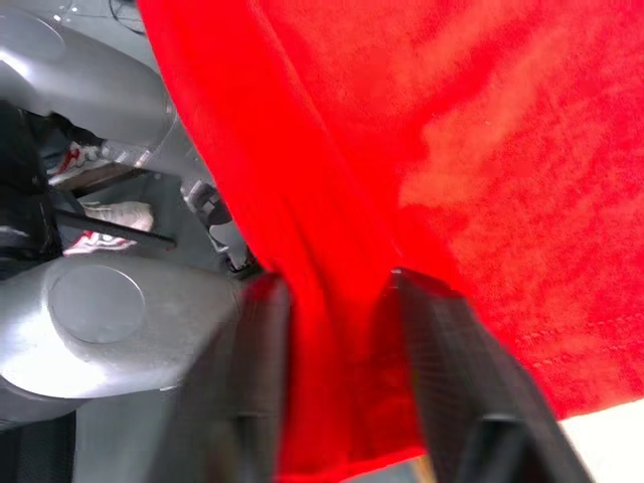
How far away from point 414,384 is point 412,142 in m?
0.065

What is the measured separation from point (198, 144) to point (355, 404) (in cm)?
7.6

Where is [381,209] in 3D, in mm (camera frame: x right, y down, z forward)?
(16, -8, 106)

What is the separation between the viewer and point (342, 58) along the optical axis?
115 mm

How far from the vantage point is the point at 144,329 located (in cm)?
24.4

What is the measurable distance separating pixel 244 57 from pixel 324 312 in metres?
0.077

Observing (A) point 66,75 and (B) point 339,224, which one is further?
(A) point 66,75

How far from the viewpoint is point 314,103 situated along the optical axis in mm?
114

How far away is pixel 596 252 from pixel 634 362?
2.7 centimetres

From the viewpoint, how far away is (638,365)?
0.089m

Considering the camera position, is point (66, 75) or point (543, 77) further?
point (66, 75)

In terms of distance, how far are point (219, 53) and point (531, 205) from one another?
0.317 feet

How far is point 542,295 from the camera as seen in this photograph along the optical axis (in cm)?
9.6

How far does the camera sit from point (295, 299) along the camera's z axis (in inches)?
3.39

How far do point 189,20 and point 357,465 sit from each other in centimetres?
12.8

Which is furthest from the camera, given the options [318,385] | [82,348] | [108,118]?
[108,118]

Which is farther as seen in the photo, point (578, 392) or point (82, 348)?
point (82, 348)

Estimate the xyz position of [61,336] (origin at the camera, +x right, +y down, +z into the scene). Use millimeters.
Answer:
(-141, 53, 211)

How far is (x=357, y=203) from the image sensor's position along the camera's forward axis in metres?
0.104

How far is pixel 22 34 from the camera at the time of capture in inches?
11.08

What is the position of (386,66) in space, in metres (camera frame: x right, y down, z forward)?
(0.019, -0.050, 0.114)

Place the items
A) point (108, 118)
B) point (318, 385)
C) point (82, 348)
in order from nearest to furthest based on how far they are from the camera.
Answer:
point (318, 385) < point (82, 348) < point (108, 118)

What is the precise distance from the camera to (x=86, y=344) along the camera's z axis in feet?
0.721
